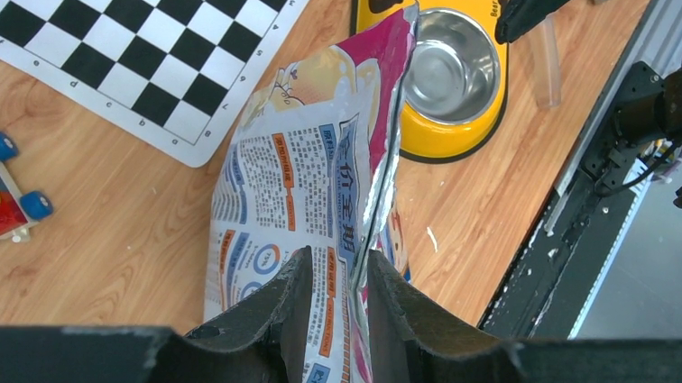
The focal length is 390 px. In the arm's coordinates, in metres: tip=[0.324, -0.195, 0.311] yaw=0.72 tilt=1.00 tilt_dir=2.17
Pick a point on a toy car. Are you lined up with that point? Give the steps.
Toy car: at (2, 211)
Where the gripper would land, going straight down: (286, 249)
Error right in the picture ≈ -0.251 m
Error up in the picture ≈ 0.029 m
Picture right, in the arm's axes = (cos(yaw), sin(yaw)) = (cos(0.72), sin(0.72)) = (0.752, 0.659)
Picture up, in the arm's axes = (-sin(yaw), cos(yaw)) = (-0.659, 0.752)
Move = error right × picture right + error up × picture up = -0.251 × (0.752, 0.659) + 0.029 × (-0.659, 0.752) = (-0.208, -0.144) m
New position = tip + move = (0.324, -0.195) + (-0.208, -0.144) = (0.116, -0.339) m
Distance to move = √((-0.208)² + (-0.144)²) = 0.253 m
Lined up (within 0.02 m)? 0.253 ≥ 0.02, so no
